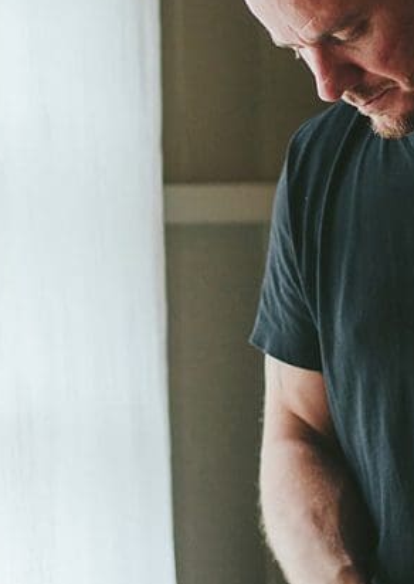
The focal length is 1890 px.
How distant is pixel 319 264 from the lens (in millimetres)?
2491

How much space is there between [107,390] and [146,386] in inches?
4.0

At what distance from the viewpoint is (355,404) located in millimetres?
2450

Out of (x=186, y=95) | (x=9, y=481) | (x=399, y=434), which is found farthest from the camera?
(x=186, y=95)

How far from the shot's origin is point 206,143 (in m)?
3.57

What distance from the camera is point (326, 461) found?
8.32ft

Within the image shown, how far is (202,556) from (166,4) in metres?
1.01

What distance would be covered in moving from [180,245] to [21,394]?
23.6 inches

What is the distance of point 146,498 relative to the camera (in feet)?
10.6

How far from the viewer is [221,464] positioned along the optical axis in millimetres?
3545

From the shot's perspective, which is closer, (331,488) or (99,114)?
(331,488)

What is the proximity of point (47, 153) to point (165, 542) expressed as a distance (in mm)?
702

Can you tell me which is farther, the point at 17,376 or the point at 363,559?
the point at 17,376

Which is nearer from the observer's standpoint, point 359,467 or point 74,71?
point 359,467

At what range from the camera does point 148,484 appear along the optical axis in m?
3.24

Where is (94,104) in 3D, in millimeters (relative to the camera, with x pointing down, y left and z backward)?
(-309, 185, -3159)

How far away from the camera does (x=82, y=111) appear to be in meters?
3.14

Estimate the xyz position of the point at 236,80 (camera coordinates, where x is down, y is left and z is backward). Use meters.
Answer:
(-0.40, -0.06, -3.62)

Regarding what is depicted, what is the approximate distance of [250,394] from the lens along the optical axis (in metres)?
3.59

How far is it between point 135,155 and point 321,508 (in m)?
0.97

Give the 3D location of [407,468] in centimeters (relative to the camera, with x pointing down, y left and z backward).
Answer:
(22, -25, -238)

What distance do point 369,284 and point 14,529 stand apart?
2.81 feet

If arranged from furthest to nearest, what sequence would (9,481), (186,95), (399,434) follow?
(186,95), (9,481), (399,434)
